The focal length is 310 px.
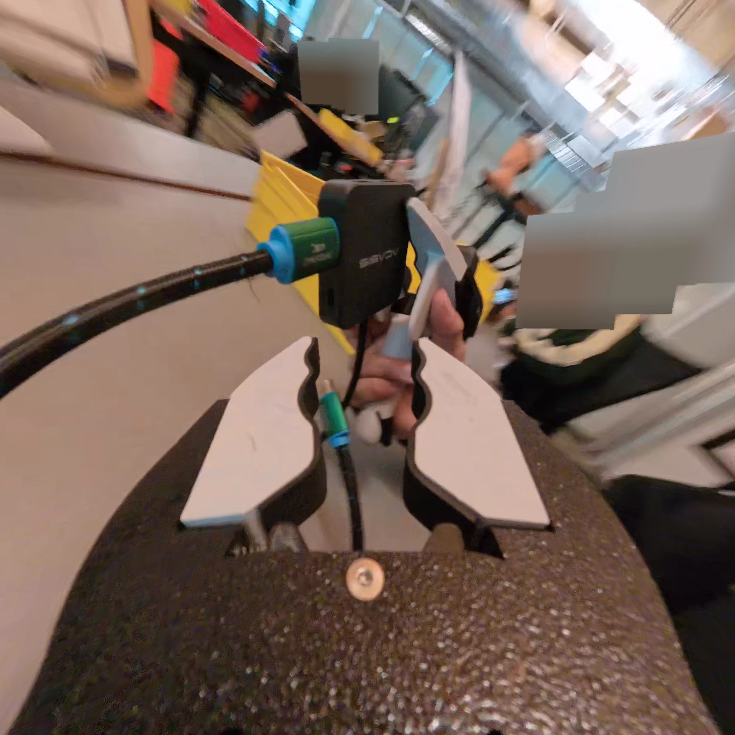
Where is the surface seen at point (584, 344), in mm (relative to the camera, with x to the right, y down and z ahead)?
(624, -67, 887)

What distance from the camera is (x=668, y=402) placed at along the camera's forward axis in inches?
118.94

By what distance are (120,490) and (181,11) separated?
2.112 m

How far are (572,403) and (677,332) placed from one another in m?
3.359

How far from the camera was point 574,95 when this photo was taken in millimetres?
4155

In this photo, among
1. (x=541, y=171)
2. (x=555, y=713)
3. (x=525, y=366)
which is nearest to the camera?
(x=555, y=713)

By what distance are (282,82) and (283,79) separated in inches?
2.45

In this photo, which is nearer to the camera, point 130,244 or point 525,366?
point 130,244

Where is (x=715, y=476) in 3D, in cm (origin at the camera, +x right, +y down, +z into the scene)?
(270.2, 84.9, 239.5)

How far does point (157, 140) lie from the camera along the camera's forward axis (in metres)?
0.478

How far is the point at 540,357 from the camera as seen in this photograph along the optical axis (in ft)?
3.050

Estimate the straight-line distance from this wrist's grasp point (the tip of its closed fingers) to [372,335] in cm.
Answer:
10.0

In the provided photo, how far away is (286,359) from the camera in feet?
0.358

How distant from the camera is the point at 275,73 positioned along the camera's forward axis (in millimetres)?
3462

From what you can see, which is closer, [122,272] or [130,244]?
[122,272]

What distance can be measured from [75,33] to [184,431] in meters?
0.323

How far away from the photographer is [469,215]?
4237 mm

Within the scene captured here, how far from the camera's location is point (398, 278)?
0.556ft

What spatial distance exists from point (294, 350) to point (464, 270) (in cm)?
11.8

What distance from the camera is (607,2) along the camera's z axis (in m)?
2.379

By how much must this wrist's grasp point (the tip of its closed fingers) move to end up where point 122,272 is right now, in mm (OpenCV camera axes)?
(-209, -70, 121)

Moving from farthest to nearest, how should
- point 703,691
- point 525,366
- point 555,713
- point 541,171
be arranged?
point 541,171, point 525,366, point 703,691, point 555,713

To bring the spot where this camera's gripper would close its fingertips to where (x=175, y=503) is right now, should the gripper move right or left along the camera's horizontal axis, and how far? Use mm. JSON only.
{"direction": "left", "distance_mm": 39}

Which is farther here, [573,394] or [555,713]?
[573,394]

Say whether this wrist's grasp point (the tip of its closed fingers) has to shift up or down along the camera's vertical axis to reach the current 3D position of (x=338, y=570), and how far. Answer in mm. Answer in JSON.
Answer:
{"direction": "down", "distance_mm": 44}

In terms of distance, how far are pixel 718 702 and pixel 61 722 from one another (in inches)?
14.25

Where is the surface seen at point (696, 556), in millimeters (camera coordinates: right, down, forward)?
(271, 156, 253)
